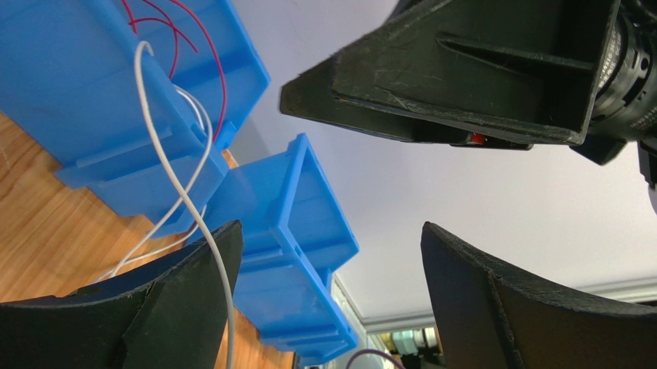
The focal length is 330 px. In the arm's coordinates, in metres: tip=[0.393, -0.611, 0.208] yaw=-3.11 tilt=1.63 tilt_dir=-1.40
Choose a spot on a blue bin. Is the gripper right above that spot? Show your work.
Blue bin: at (274, 193)
Going straight down, the gripper lands at: (50, 307)
Offset right in the image ≈ 0.068 m
Offset up in the image ≈ 0.130 m
Image right, in the arm's axes = (cos(yaw), sin(yaw)) = (cos(-3.11), sin(-3.11)) = (-1.000, -0.032)
Image up, in the arm's axes = (-sin(yaw), cos(yaw)) = (0.032, -1.000)
Move = offset right × image right + offset up × image up = 0.068 × (-1.000, -0.032) + 0.130 × (0.032, -1.000) = (-0.064, -0.132) m
New position = tip + move = (0.393, -0.611) + (-0.064, -0.132) = (0.329, -0.743) m
Length of the move = √((-0.064)² + (-0.132)²) = 0.147 m
Lined up (within 0.02 m)? 0.147 ≥ 0.02, so no
